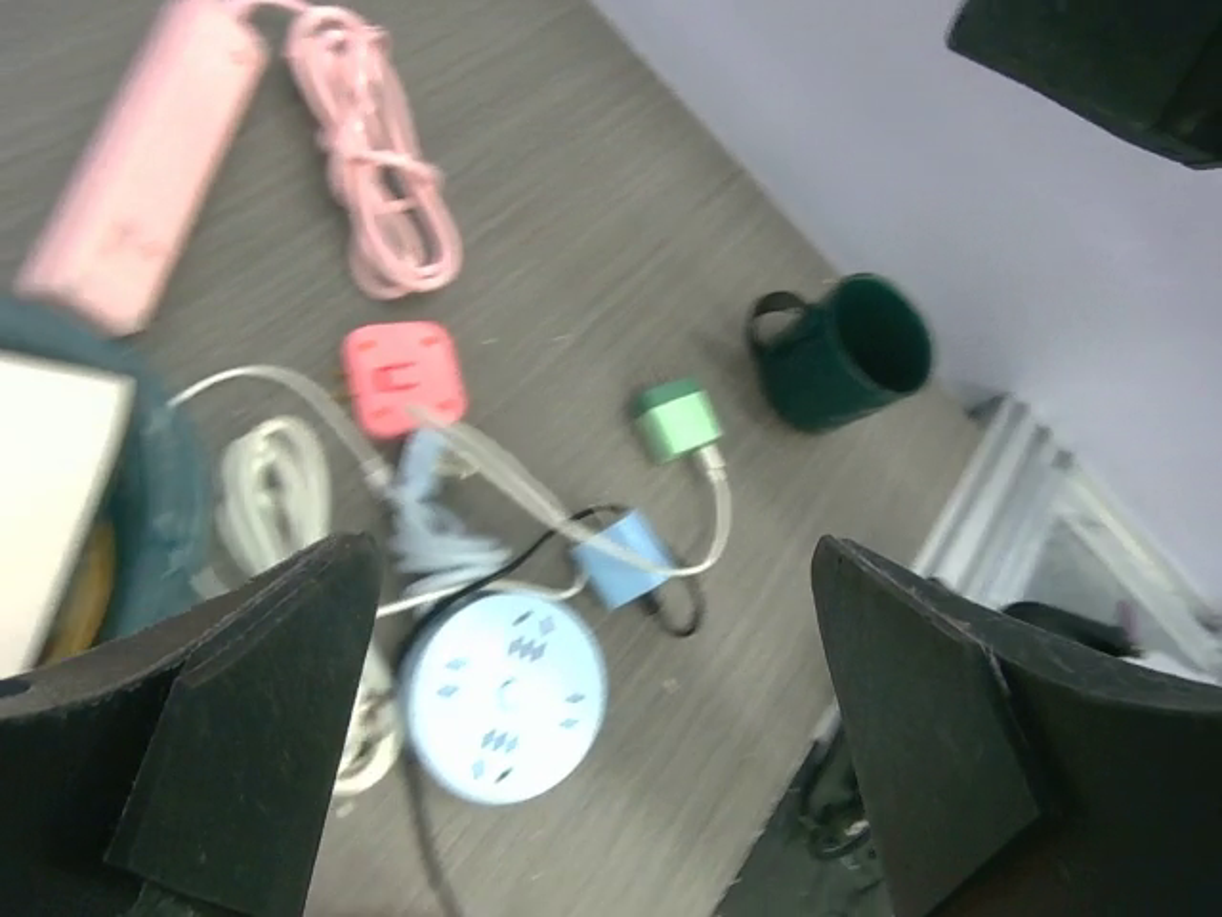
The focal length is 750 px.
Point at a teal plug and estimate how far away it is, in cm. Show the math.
Location: (673, 411)
Edge pixels: (661, 385), (690, 452)
Size in pixels = sqrt((690 - 661)^2 + (452 - 385)^2) = 73 px
Physical size: about 4.6 cm
Depth = focal length * physical size / size in pixels = 750 * 4.6 / 73 = 47.3 cm
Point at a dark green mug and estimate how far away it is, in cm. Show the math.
Location: (863, 344)
Edge pixels: (758, 374), (926, 323)
Size in pixels = sqrt((926 - 758)^2 + (374 - 323)^2) = 176 px
Physical size: about 11.6 cm
Depth = focal length * physical size / size in pixels = 750 * 11.6 / 176 = 49.4 cm
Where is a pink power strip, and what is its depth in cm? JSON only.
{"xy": [104, 256], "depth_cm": 34.7}
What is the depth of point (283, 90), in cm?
45.5
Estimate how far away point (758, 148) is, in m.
0.634
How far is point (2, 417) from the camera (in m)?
0.278
